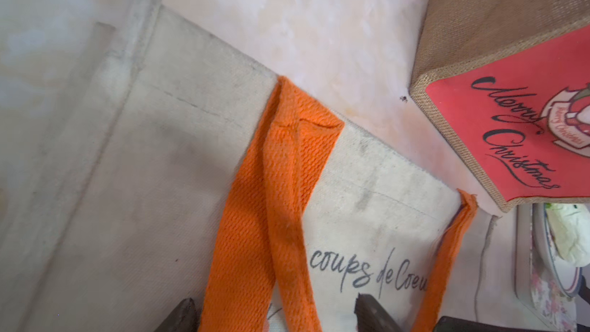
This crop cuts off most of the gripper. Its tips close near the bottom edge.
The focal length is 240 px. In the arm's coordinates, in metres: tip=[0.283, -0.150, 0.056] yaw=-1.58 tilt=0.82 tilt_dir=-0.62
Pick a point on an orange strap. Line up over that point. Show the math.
Orange strap: pixel (260, 256)
Where the gripper would land: (256, 301)
Error right in the picture ≈ 0.002 m
Error up in the picture ≈ 0.019 m
Picture right, in the arm's axes = (cos(yaw), sin(yaw)) = (cos(-1.58), sin(-1.58)) = (-0.009, -1.000)
Picture up, in the arm's axes = (-sin(yaw), cos(yaw)) = (1.000, -0.009)
Move = error right × picture right + error up × picture up = 0.002 × (-0.009, -1.000) + 0.019 × (1.000, -0.009) = (0.019, -0.002) m
Goal = tip + move = (0.283, -0.150) + (0.019, -0.002) = (0.302, -0.152) m
Length of the move = √(0.019² + (-0.002)²) = 0.019 m
Lined up already (within 0.02 m)? 0.019 < 0.02, so yes
